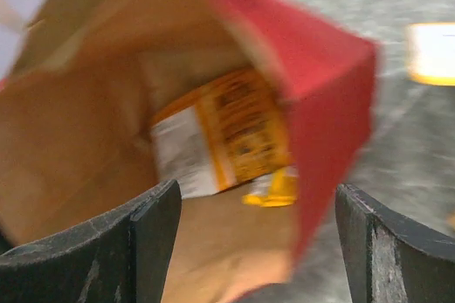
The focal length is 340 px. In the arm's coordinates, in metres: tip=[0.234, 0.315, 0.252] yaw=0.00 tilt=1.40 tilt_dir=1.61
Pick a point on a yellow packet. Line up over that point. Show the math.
Yellow packet: pixel (221, 137)
Spot straight below the gripper: (324, 273)
Offset right in the picture ≈ -0.106 m
Offset up in the picture ≈ 0.151 m
Picture right, in the arm's axes = (cos(yaw), sin(yaw)) = (cos(0.00), sin(0.00)) = (1.000, 0.000)
Picture up, in the arm's axes = (-sin(yaw), cos(yaw)) = (0.000, 1.000)
Move = offset right * picture right + offset up * picture up = -0.106 * (1.000, 0.000) + 0.151 * (0.000, 1.000) = (-0.106, 0.151) m
New position = tip + move = (0.234, 0.315) + (-0.106, 0.151) = (0.128, 0.466) m
Distance to move = sqrt((-0.106)^2 + 0.151^2) = 0.184 m
Already lined up (within 0.02 m)? 0.184 >= 0.02, so no
